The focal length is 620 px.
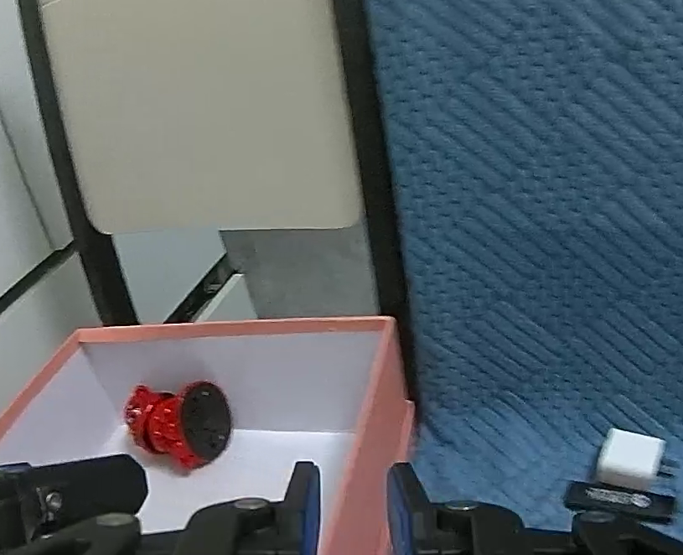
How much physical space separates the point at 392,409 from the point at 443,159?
17.9 centimetres

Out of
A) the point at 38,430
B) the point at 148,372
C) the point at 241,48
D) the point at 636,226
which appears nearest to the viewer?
the point at 636,226

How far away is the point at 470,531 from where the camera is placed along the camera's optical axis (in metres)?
0.091

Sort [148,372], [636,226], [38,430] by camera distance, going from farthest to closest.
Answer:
[148,372] → [38,430] → [636,226]

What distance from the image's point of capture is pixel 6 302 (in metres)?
0.660

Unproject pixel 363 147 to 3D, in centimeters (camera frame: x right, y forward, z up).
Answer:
(1.5, 42.8, 9.1)

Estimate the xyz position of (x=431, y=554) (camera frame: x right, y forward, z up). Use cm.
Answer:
(1.4, 8.9, -4.3)

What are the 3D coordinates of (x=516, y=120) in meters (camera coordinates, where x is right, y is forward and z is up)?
(0.114, 0.389, 0.104)

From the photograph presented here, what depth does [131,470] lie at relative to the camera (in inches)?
6.31

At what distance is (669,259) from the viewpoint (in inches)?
15.32

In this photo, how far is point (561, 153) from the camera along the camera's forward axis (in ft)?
1.271

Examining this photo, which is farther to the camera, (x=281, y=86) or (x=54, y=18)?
(x=54, y=18)

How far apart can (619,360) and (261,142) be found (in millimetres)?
320

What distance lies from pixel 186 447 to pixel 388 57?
13.81 inches

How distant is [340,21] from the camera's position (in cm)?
39.6

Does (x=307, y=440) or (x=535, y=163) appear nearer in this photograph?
(x=535, y=163)

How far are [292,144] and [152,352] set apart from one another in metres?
0.228

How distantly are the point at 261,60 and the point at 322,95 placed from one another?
0.183 ft

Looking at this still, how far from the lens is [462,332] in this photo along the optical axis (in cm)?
46.1

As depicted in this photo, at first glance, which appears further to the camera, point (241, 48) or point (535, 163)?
point (241, 48)

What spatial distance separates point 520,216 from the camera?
41.3cm

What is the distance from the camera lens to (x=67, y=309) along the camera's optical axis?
74.8 cm

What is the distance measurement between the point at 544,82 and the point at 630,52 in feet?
0.200
